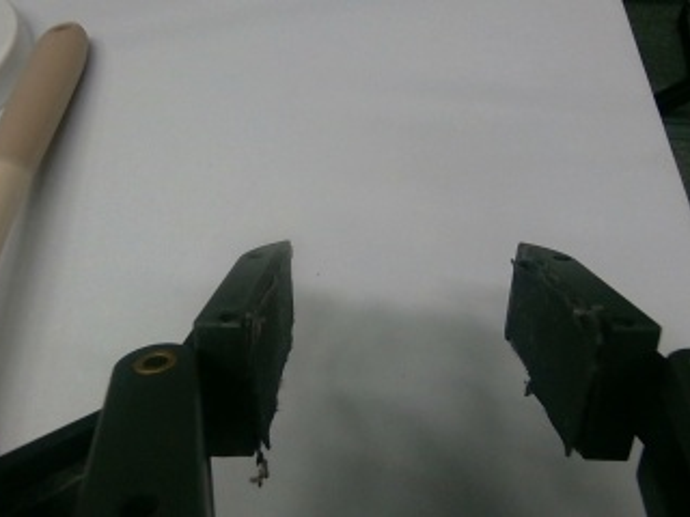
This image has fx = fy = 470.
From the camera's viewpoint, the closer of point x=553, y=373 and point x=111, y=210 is point x=553, y=373.
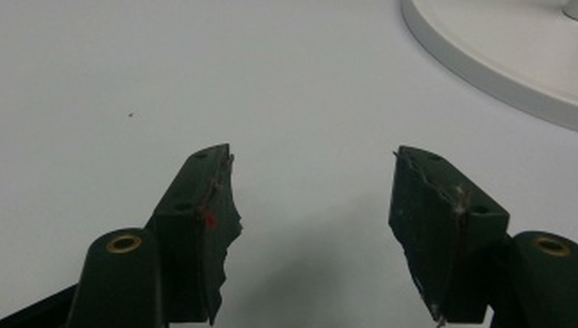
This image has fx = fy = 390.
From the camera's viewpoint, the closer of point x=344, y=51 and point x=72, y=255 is point x=72, y=255.
